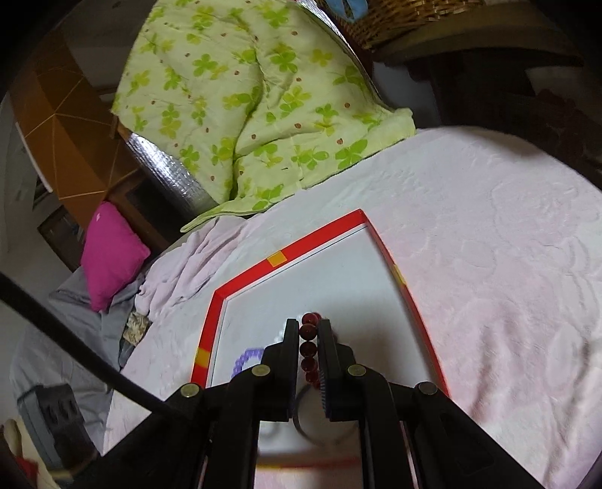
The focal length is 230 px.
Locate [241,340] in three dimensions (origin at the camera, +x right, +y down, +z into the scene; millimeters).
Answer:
(-84, 99, 286)

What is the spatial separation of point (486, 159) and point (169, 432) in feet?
1.476

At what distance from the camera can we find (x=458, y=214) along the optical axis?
0.757 feet

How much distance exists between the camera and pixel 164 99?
1.996 ft

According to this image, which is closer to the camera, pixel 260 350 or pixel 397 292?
pixel 397 292

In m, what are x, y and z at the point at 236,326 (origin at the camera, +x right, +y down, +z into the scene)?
(-0.099, 0.088, 0.314)

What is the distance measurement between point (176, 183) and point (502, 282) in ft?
3.794

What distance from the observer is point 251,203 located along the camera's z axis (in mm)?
653

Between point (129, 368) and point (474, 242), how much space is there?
819 millimetres

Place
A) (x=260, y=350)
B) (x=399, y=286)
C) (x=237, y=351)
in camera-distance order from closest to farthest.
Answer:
(x=399, y=286) → (x=260, y=350) → (x=237, y=351)

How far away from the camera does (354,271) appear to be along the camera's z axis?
0.853 feet

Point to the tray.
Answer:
[277, 260]

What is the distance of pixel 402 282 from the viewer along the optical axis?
0.621 ft

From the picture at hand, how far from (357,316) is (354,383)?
146mm

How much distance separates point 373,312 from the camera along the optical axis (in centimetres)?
21.0

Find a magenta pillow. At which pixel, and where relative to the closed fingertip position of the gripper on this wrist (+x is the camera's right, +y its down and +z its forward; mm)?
(111, 252), offset (-742, -85, 525)

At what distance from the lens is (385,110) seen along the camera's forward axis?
0.577 m

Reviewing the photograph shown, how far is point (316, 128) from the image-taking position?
2.005 feet

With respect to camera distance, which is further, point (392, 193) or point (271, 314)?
point (392, 193)
